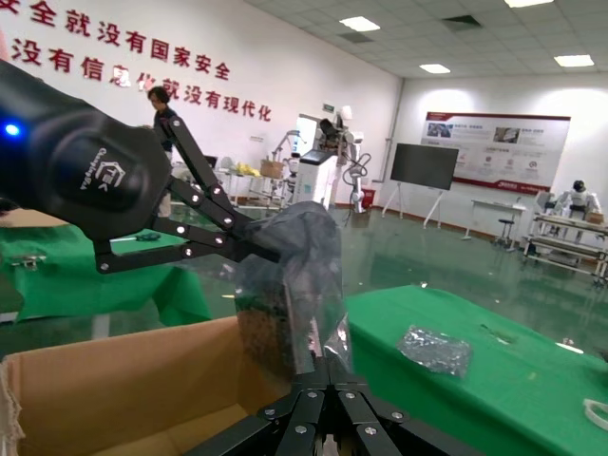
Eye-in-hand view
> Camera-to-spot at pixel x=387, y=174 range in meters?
8.19 m
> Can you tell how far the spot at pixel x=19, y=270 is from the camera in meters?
1.04 m
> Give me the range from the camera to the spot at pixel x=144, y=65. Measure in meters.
5.30 m
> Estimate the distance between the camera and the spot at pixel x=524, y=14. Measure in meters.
4.92 m
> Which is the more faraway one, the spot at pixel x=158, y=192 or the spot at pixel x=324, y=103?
the spot at pixel x=324, y=103
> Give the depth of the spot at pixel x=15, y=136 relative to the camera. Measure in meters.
0.19 m
